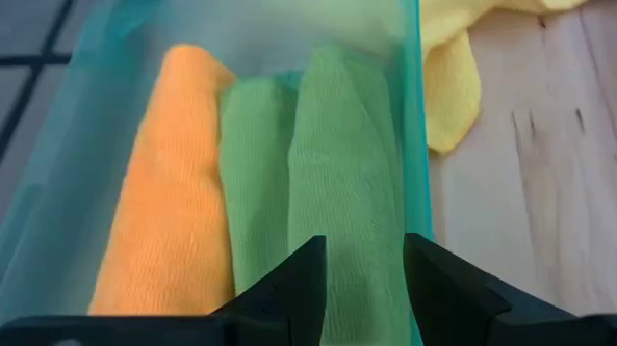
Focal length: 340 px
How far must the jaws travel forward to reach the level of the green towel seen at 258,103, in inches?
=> ~3 inches
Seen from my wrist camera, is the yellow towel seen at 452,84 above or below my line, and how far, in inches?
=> 2 inches up
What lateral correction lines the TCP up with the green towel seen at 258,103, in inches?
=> 2 inches to the left
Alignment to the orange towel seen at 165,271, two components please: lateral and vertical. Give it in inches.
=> 3 inches to the left, then 1 inch down
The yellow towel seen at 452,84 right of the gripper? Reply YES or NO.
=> YES
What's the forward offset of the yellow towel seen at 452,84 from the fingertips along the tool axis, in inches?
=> ~5 inches
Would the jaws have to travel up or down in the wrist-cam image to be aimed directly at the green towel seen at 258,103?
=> Up
